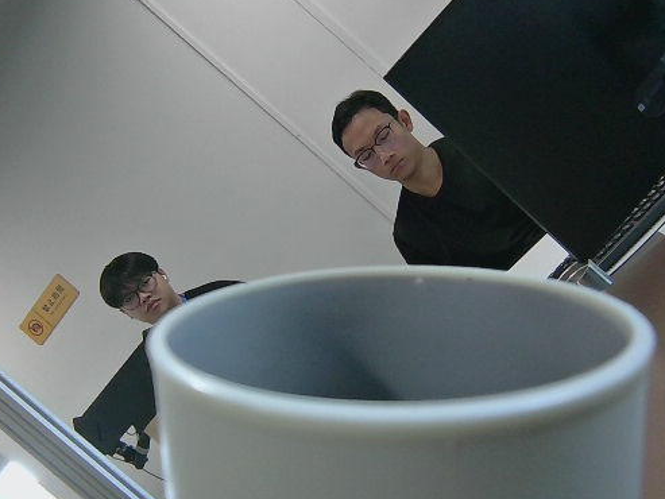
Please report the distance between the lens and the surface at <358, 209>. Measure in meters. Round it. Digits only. 2.69
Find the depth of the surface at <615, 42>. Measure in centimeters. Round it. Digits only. 72
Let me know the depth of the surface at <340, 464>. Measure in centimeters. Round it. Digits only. 8
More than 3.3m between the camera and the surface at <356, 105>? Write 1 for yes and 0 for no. 0
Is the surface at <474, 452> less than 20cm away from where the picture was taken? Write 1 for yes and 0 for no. 1
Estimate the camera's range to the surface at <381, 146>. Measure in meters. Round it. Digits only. 1.60
